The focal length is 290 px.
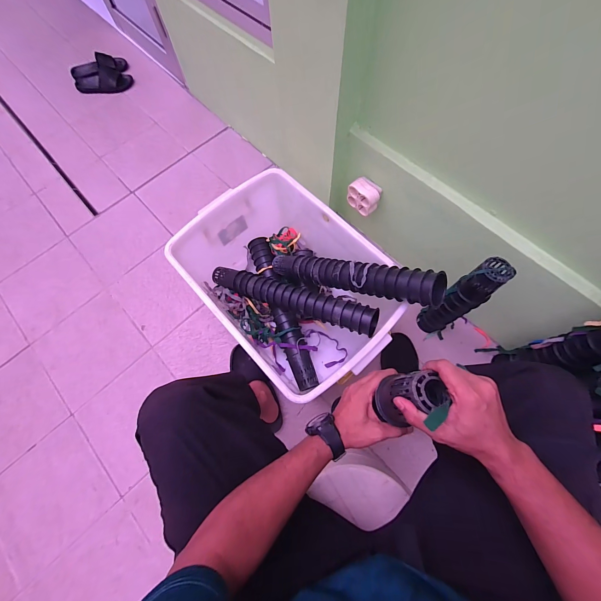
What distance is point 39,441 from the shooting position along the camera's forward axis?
2.736ft

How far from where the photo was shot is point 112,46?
1519 millimetres

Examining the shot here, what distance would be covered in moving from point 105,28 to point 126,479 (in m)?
2.19

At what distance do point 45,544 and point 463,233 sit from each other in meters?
1.37

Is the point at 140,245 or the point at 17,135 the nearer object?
the point at 140,245

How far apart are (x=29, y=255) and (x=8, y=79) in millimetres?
1154

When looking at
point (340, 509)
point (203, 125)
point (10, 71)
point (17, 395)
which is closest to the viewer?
point (340, 509)

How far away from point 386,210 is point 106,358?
1.02 meters

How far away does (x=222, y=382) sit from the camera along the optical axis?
596 mm

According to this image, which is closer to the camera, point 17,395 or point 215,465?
point 215,465

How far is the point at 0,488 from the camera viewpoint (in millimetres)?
781

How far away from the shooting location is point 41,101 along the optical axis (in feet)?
4.62

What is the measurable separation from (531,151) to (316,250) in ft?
1.86

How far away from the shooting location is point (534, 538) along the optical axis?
0.31 metres

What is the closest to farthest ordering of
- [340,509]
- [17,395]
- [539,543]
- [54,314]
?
1. [539,543]
2. [340,509]
3. [17,395]
4. [54,314]

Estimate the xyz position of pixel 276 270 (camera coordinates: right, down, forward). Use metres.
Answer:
(-0.076, -0.095, 0.907)

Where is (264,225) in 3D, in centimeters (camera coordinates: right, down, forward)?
(-11.7, -24.6, 94.6)

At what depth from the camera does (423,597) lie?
0.933ft

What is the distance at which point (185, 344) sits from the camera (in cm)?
93.7

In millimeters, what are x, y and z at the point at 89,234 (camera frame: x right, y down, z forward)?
(-806, -254, 1101)

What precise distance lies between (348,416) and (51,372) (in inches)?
37.76

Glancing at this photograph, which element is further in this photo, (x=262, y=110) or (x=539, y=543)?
(x=262, y=110)

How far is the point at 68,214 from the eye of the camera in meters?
1.13
